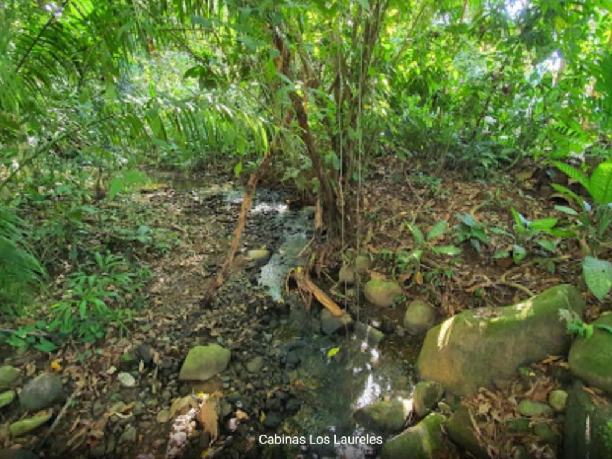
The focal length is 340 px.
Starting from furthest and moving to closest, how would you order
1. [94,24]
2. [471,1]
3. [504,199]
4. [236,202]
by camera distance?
[236,202] → [504,199] → [471,1] → [94,24]

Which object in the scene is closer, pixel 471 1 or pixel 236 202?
pixel 471 1

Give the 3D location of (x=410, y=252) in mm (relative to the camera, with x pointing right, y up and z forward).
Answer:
(866, -193, 2786)

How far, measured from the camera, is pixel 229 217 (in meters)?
4.35

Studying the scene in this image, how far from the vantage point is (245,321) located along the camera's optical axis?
2624 millimetres

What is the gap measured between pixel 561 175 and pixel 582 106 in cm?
67

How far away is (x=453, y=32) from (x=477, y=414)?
8.88ft

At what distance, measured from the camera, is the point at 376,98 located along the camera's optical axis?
272 centimetres

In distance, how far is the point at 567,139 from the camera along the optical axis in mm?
2680

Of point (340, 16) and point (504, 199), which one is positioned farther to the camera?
point (504, 199)

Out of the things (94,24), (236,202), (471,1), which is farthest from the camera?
(236,202)

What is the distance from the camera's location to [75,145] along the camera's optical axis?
2.92 metres

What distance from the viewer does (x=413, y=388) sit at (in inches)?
81.4

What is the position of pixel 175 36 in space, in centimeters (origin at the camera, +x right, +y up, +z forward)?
(-75, 111, 202)

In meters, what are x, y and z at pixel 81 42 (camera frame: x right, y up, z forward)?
(-1.30, 1.09, 2.06)

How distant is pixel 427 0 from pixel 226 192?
368 centimetres

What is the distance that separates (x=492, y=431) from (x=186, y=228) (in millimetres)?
3278

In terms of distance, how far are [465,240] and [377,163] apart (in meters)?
1.87

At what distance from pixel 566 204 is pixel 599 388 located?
207 centimetres

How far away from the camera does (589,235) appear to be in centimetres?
222

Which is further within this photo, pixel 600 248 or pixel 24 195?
pixel 24 195

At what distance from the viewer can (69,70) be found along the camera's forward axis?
218 cm

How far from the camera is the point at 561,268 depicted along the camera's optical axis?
2.31 meters
